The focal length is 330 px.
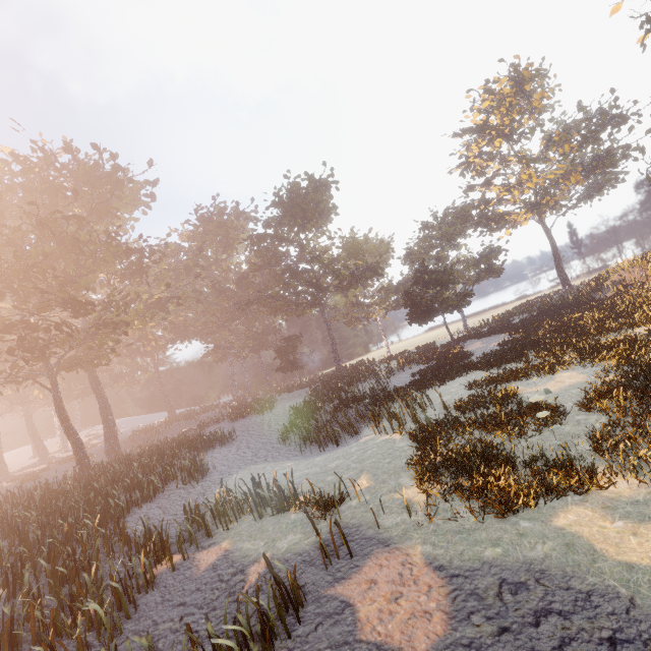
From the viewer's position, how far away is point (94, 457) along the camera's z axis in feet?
139

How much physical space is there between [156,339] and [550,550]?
54771 mm

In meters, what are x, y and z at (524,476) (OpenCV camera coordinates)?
(5.07, 3.85, 8.30)

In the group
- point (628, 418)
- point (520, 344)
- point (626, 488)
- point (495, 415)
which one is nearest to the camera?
point (626, 488)

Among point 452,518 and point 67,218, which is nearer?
point 452,518

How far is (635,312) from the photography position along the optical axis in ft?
64.2

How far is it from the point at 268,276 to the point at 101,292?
25.4 m

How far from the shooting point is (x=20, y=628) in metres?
8.20

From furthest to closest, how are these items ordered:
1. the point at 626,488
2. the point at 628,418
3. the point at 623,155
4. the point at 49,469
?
the point at 623,155
the point at 49,469
the point at 628,418
the point at 626,488

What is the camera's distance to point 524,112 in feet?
145

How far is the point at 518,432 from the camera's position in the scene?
10.3 meters

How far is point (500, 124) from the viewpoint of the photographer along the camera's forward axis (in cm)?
4284

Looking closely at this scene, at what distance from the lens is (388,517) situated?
8.61 metres

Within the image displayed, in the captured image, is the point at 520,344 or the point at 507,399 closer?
the point at 507,399

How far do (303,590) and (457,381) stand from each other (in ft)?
50.7

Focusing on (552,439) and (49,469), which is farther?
(49,469)

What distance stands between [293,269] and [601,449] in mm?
31864

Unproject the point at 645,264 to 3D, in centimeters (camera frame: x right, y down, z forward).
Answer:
(3025, -572, 3078)

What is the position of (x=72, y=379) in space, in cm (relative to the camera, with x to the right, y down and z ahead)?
(-3905, 841, 5028)

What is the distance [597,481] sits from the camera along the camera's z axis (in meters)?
7.02

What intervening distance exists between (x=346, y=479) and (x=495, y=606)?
696cm

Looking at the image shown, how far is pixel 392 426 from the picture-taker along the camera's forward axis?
52.8 ft

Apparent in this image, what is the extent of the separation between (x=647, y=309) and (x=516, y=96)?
4024cm
